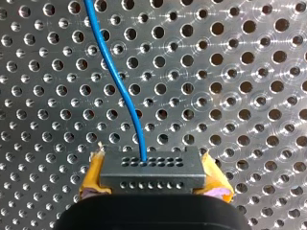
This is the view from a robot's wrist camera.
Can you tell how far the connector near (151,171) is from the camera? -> roughly 107 mm
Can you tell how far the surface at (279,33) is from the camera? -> roughly 191 mm
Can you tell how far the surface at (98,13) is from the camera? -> roughly 207 mm
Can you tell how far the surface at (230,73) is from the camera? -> roughly 207 mm
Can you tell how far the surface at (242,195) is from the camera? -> roughly 230 mm
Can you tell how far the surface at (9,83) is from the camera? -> roughly 237 mm
